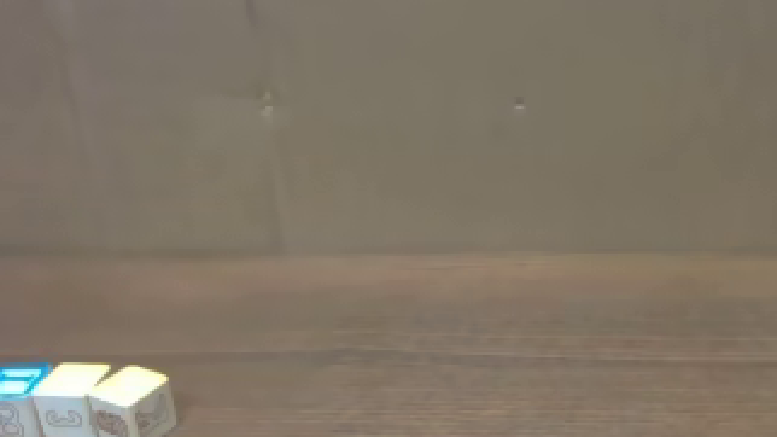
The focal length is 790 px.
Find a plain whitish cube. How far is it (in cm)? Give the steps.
Pixel: (131, 401)
Opposite edges: (96, 419), (170, 398)
Span in the image = √((170 − 96)² + (419 − 398)²) = 77 px
Actual span ≈ 3.9 cm
Depth = focal length × actual span ÷ span in the image = 790 × 3.9 ÷ 77 = 40.0 cm
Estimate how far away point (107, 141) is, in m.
0.610
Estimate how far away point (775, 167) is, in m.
0.599
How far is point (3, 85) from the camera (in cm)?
59.3
